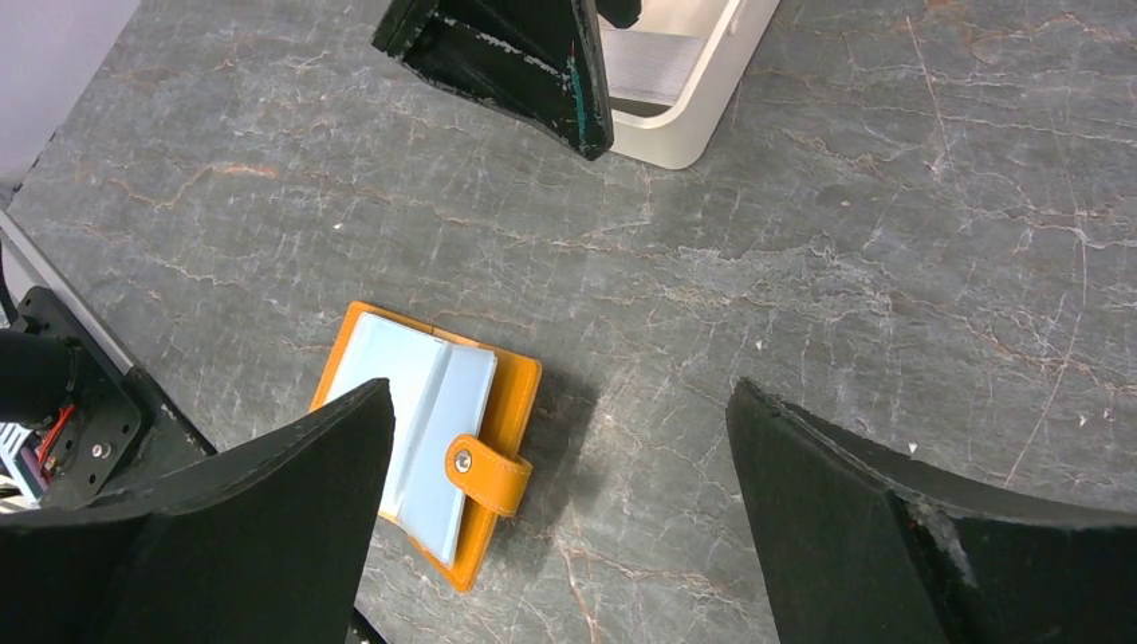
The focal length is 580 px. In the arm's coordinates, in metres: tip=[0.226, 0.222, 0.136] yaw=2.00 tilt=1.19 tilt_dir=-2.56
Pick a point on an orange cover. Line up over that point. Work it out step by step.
Orange cover: at (519, 369)
Where the gripper would land: (663, 433)
Gap right in the image ≈ -0.054 m
Gap up in the image ≈ 0.026 m
Image right, in the arm's axes = (cos(yaw), sin(yaw)) = (cos(2.00), sin(2.00)) = (-0.416, 0.909)
Image up, in the arm's axes = (-sin(yaw), cos(yaw)) = (-0.909, -0.416)
Move = gap right × image right + gap up × image up = -0.054 × (-0.416, 0.909) + 0.026 × (-0.909, -0.416) = (-0.001, -0.060) m
Target = tip + move = (0.226, 0.222) + (-0.001, -0.060) = (0.225, 0.162) m
Length of the move = √((-0.001)² + (-0.060)²) = 0.060 m
Lined up to begin with (within 0.02 m)? 0.060 ≥ 0.02, so no
